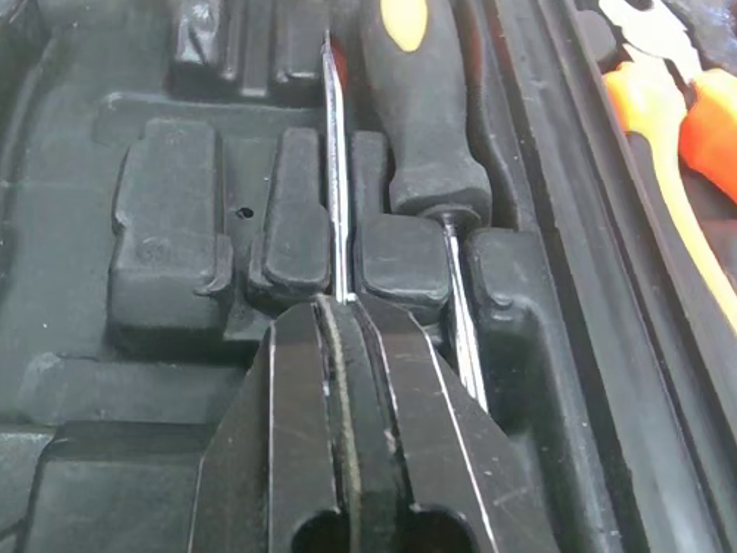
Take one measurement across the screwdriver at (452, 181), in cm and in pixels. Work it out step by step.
Actual span ≈ 2.1 cm
Edges: (389, 193), (487, 175)
Apparent span = √((487 - 389)² + (193 - 175)²) = 100 px
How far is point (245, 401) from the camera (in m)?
0.07
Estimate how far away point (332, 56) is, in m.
0.15
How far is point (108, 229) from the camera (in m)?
0.14
